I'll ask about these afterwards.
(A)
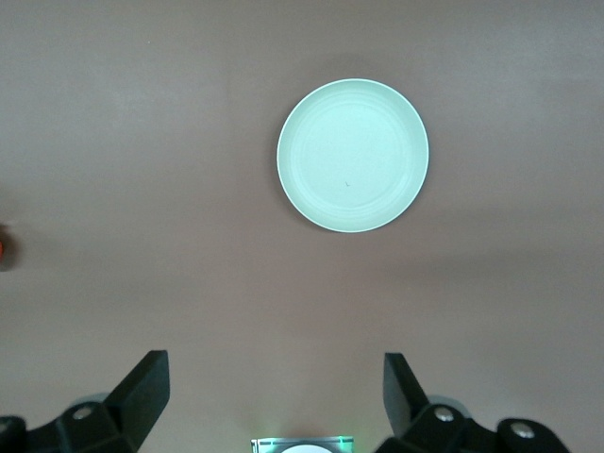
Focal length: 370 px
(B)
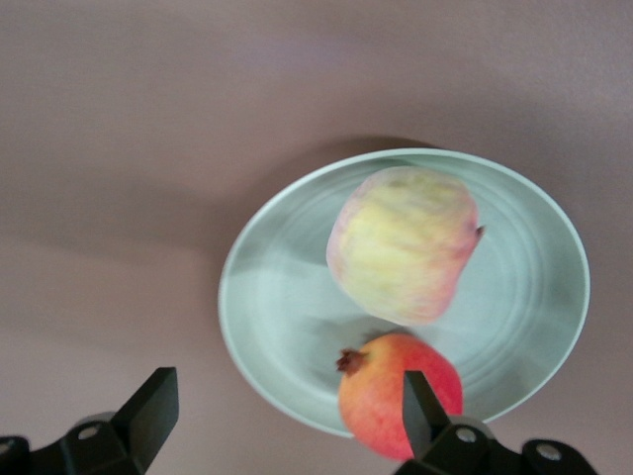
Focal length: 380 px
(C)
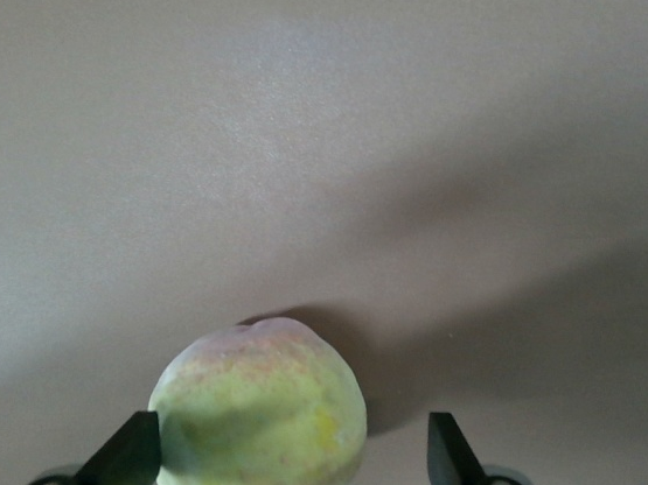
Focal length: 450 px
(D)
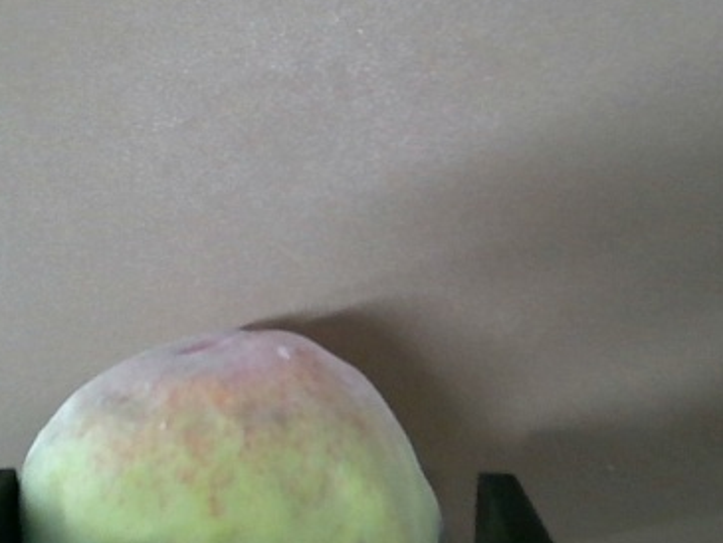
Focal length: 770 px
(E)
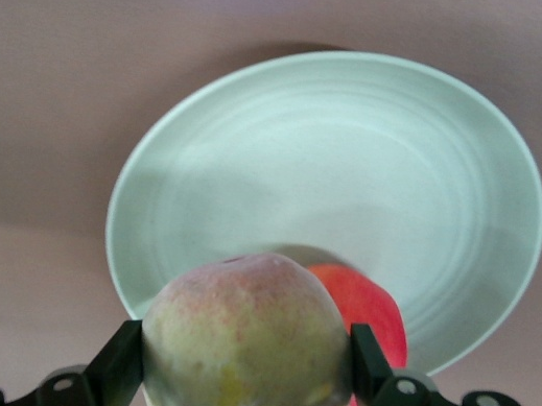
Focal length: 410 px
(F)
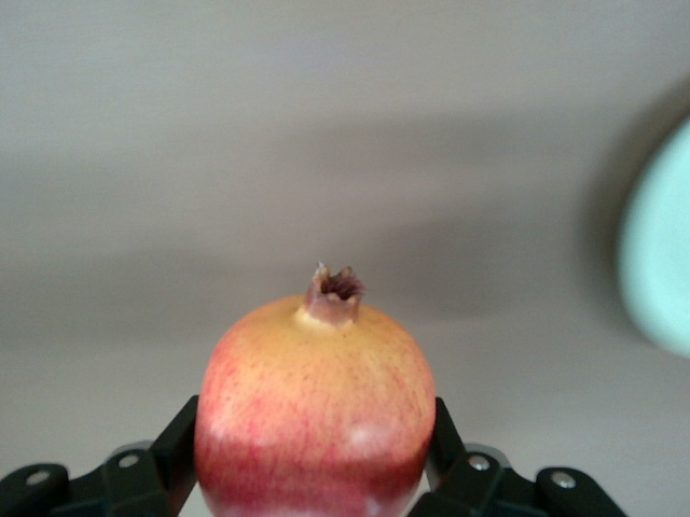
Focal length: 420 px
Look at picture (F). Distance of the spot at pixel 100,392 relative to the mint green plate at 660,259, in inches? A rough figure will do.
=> around 17 in
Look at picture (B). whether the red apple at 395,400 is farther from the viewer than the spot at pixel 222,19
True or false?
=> true
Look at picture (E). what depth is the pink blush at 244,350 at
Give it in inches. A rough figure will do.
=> around 5 in
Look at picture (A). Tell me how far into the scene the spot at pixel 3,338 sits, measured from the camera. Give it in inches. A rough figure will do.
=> around 25 in
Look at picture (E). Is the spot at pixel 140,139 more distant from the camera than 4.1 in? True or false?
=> true
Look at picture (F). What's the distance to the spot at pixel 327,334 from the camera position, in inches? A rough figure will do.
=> around 5 in
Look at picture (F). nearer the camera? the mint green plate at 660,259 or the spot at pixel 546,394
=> the mint green plate at 660,259
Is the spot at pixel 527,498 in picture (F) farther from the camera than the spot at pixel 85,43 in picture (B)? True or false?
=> false
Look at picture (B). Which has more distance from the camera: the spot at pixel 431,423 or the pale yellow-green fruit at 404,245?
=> the pale yellow-green fruit at 404,245
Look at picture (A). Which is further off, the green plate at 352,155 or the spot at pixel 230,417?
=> the spot at pixel 230,417
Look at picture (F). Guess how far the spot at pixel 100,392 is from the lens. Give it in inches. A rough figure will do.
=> around 13 in
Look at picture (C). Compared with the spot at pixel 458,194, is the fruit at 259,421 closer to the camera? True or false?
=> true
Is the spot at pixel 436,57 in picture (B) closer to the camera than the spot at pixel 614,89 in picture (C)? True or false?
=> false
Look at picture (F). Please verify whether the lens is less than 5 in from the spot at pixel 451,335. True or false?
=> false
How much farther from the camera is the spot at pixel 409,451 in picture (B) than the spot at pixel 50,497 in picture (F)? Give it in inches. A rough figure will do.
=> 5 in
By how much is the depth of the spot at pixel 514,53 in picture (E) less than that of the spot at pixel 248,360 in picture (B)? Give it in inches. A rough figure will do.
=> 3 in
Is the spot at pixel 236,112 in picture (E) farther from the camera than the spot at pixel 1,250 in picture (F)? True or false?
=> false
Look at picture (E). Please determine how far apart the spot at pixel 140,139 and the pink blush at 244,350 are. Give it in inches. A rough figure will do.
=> around 5 in
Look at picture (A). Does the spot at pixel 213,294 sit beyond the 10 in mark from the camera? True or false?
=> true
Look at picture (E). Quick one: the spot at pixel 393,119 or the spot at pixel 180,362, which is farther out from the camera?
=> the spot at pixel 393,119
